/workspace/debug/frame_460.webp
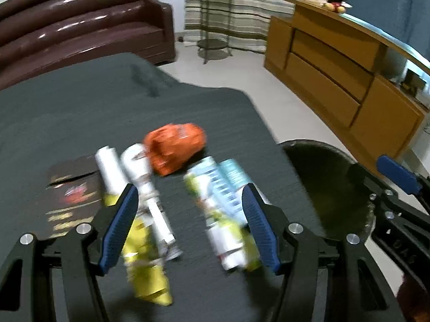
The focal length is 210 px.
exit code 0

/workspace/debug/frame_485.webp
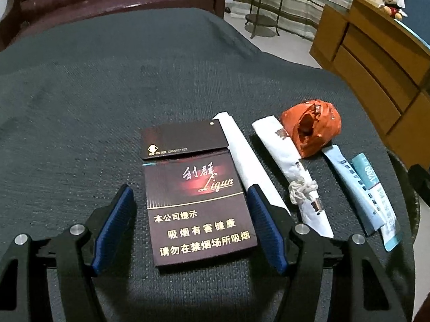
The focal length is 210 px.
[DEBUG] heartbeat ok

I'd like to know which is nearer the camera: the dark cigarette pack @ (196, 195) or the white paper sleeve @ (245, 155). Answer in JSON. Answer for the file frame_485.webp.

{"value": "dark cigarette pack"}

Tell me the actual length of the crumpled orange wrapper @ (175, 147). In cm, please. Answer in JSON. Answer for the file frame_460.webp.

{"value_cm": 6.0}

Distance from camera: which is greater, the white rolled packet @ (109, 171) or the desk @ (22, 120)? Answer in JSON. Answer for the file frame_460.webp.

{"value": "desk"}

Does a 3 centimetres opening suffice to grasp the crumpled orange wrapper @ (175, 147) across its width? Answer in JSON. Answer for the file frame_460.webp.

{"value": false}

